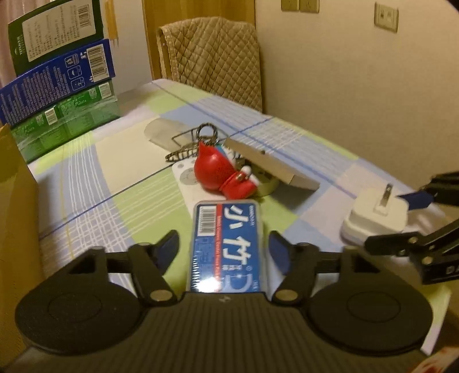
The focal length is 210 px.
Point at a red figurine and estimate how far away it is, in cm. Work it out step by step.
Location: (214, 170)
Opposite edges: (196, 160), (253, 192)
Size in the image = √((253 − 196)² + (192 − 160)²) = 65 px
Physical size ≈ 6.5 cm
Depth = focal length × physical size / size in the image = 210 × 6.5 / 65 = 21.0 cm
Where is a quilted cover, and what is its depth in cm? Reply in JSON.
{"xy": [214, 56], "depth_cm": 66.2}
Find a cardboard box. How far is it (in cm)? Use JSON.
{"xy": [72, 73], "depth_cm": 30.5}
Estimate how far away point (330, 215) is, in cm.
21.1
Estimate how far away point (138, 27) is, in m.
0.541
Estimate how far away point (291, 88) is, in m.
0.824
